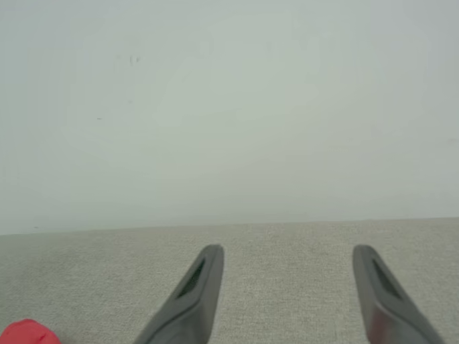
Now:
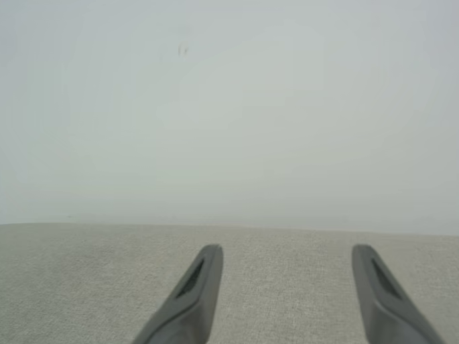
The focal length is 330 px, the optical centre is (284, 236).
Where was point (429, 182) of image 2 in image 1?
[376, 171]
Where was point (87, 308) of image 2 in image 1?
[54, 309]
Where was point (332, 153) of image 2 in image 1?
[285, 150]
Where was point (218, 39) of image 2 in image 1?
[167, 47]
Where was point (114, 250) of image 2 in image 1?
[78, 255]
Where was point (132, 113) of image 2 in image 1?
[89, 122]
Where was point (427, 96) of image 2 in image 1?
[365, 93]
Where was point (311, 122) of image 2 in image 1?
[262, 122]
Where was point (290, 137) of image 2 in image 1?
[244, 137]
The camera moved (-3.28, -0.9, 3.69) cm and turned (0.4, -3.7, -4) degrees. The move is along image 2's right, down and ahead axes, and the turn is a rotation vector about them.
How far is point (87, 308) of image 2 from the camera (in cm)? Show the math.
In image 1: (54, 309)
Lens distortion: small
Corrected for the turn = (54, 309) rotated by (-0.4, 3.7, 4) degrees = (80, 293)
Parallax in y = 293 - 308 = -15 px
Pixels from centre = 293 - 236 = 57 px
Depth = (focal length × move down - pixels from centre × move ahead) / parallax = (330 × (-0.9) - 57 × 3.69) / (-15) = (-297 - 210.33) / (-15) = -507.33 / (-15) = 33.8 cm
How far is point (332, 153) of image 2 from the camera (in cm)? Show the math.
In image 1: (285, 150)
Lens distortion: small
Corrected for the turn = (285, 150) rotated by (-0.4, 3.7, 4) degrees = (312, 153)
Parallax in x = 312 - 332 = -20 px
Pixels from centre = 312 - 284 = 28 px
Depth = (focal length × move right - pixels from centre × move ahead) / parallax = (330 × (-3.28) - 28 × 3.69) / (-20) = (-1082.4 - 103.32) / (-20) = -1185.72 / (-20) = 59.3 cm
